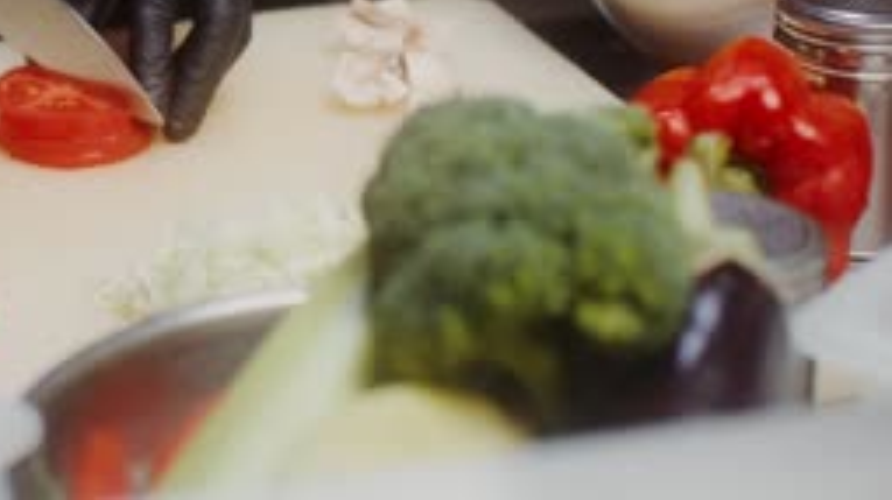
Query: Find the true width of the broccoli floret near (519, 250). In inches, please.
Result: 3.9 inches
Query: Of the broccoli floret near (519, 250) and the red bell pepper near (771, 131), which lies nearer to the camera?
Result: The broccoli floret
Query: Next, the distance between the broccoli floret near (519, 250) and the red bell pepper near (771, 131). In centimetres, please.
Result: 33.0 centimetres
